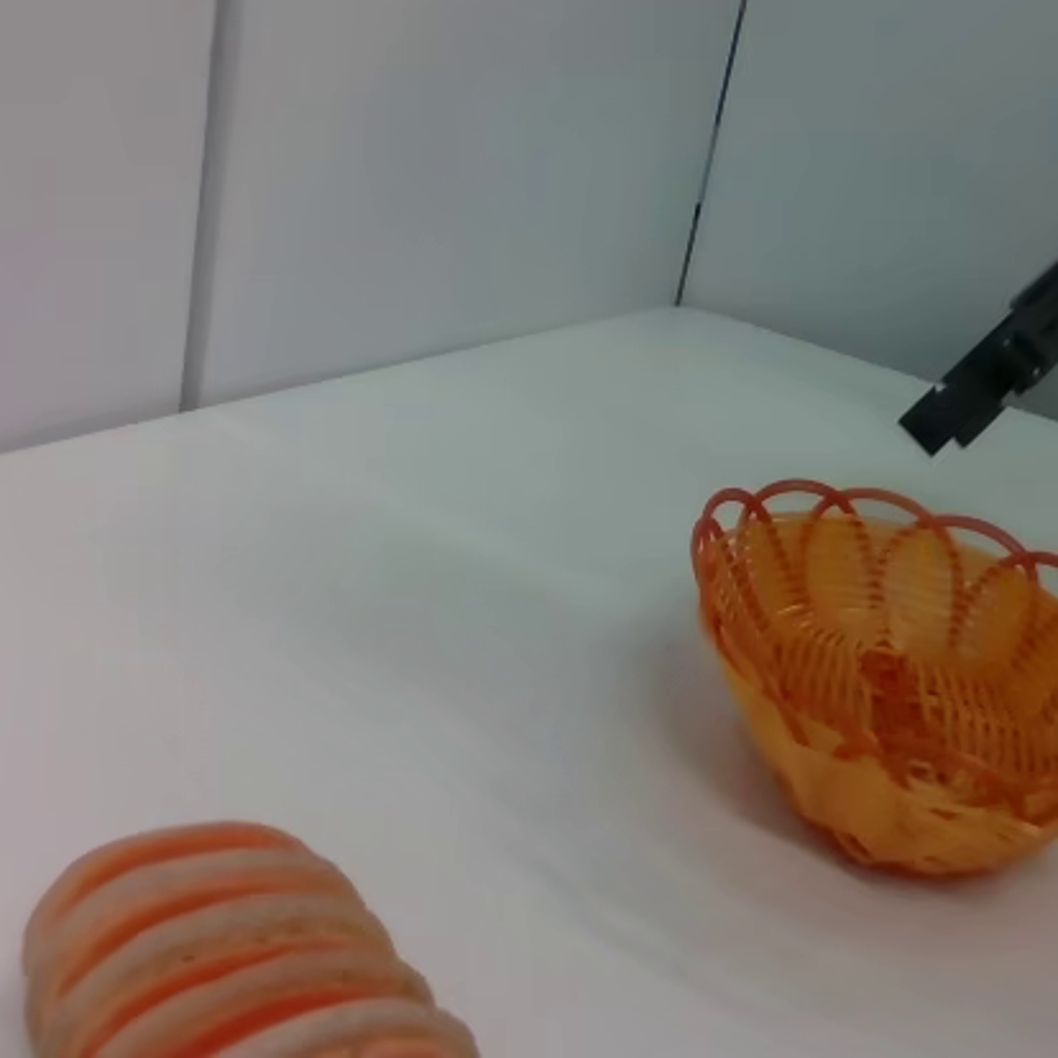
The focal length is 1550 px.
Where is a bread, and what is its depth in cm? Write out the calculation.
Position in the image: (228, 957)
Opposite edges: (24, 940), (392, 940)
Apparent span = 392 − 24 = 368 px
Actual span ≈ 6.3 cm
Depth = focal length × actual span / apparent span = 1550 × 6.3 / 368 = 26.5 cm
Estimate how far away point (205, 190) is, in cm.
56.1
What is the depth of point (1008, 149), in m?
0.847
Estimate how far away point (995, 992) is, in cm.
35.1
